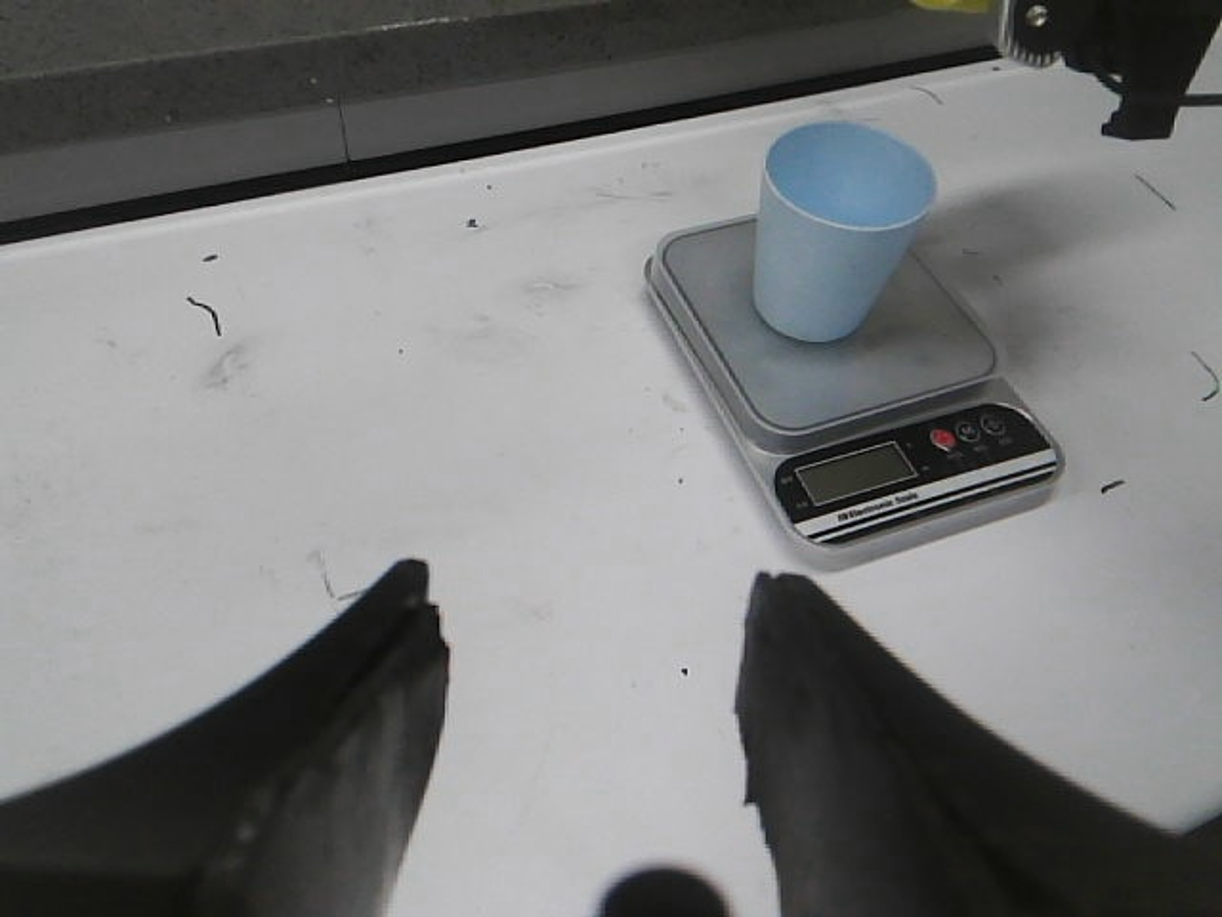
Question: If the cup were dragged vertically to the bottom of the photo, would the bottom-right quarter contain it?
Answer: yes

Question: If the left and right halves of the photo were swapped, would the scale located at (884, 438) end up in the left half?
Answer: yes

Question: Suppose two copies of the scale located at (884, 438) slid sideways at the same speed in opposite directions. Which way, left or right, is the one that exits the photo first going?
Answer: right

